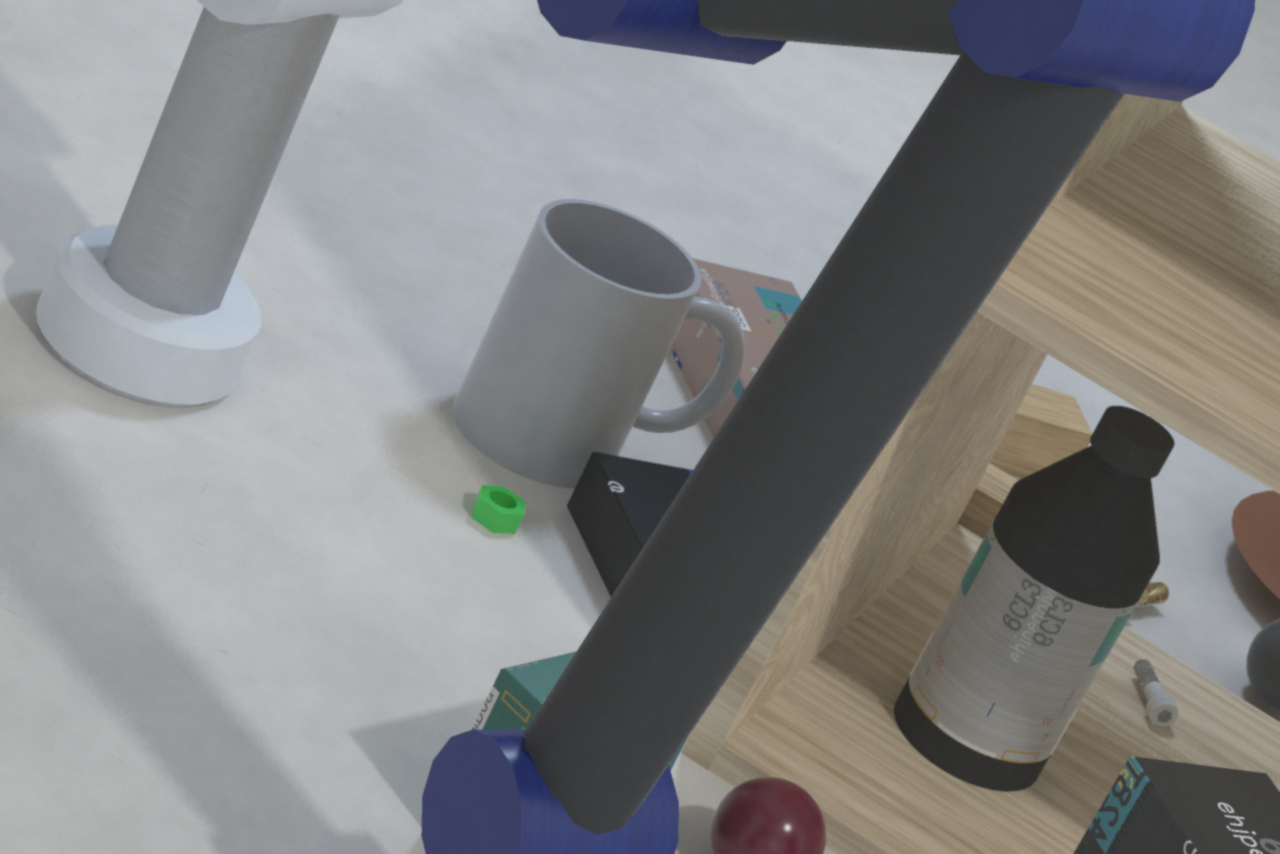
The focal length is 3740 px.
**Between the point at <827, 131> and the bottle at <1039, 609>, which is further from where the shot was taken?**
the point at <827, 131>

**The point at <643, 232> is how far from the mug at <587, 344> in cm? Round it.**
~7 cm

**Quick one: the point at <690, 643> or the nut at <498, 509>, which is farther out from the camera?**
the nut at <498, 509>

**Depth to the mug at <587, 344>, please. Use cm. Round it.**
~154 cm

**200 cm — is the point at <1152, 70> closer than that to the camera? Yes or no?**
yes

